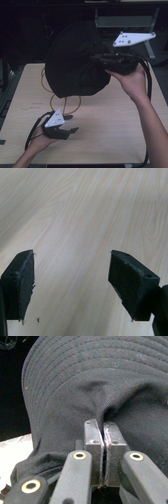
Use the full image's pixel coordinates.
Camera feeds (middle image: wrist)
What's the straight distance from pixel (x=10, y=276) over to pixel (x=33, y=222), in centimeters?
Just about 21 centimeters.
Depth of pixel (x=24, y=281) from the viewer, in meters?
It's 0.08 meters away.
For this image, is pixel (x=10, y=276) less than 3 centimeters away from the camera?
No
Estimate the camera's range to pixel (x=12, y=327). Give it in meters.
I'd estimate 0.15 meters.
